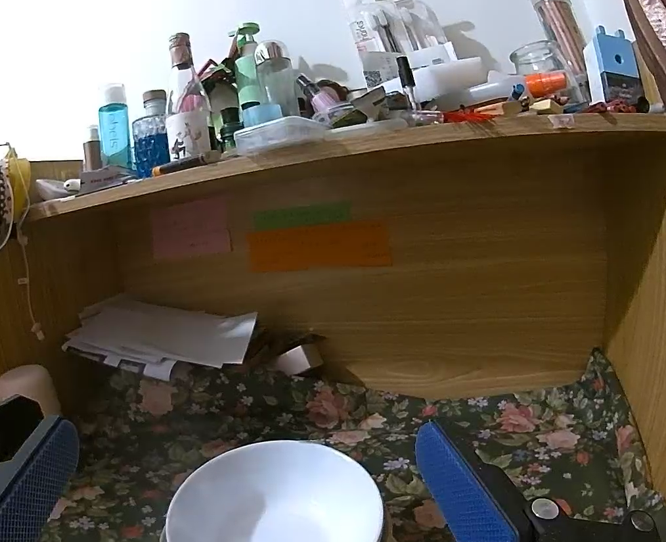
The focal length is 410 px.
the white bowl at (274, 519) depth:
26.8 cm.
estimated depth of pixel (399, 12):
43.7 cm.
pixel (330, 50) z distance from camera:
52.1 cm.
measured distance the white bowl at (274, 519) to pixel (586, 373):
46.5 cm.
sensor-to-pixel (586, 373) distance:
48.5 cm.
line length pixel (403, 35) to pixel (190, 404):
55.4 cm.
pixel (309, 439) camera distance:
48.0 cm.
